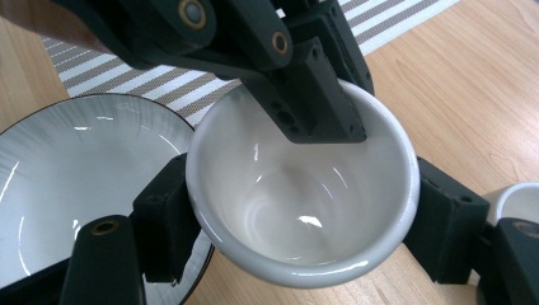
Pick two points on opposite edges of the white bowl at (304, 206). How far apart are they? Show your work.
True size ≈ 5.5 cm
Edge pixels: (190, 193), (419, 179)
Size in pixels = √((419 − 190)² + (193 − 179)²) = 229 px
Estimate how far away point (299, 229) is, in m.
0.092
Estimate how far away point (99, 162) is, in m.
0.218
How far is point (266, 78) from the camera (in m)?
0.070
